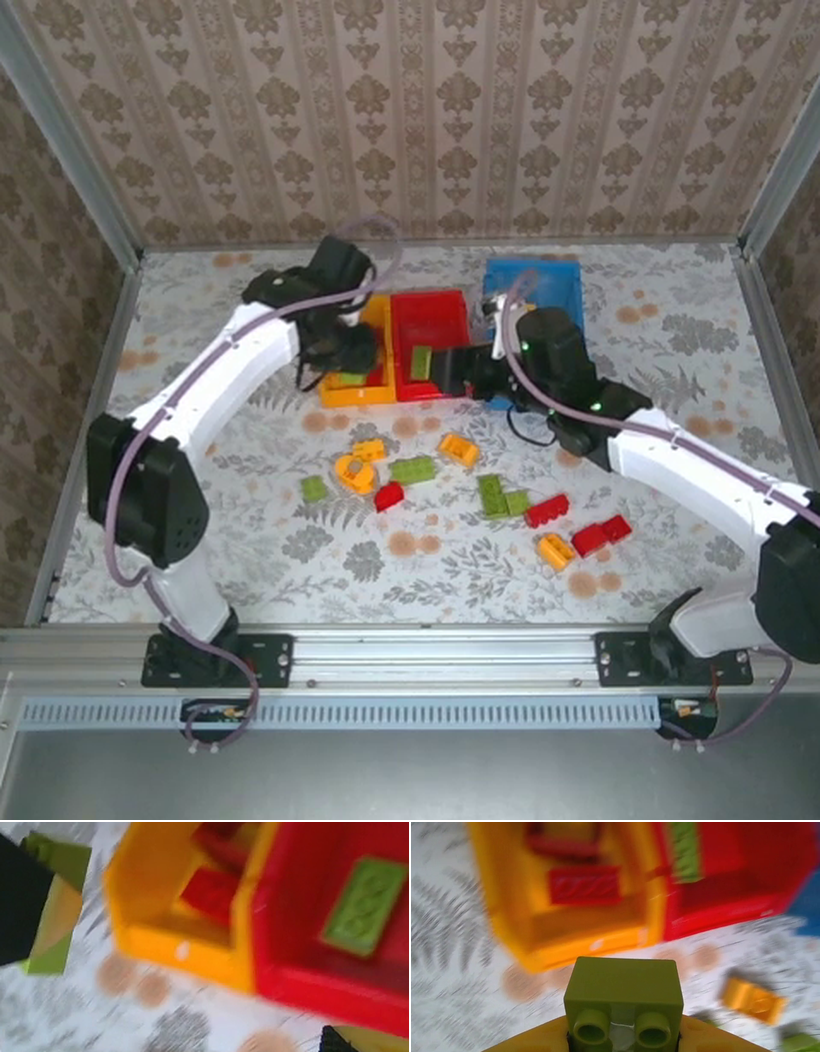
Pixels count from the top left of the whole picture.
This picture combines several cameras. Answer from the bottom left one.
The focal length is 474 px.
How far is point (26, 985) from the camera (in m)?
0.442
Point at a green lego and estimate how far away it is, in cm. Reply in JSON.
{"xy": [365, 903], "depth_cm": 30.3}
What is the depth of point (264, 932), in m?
0.274
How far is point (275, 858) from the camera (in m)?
0.279
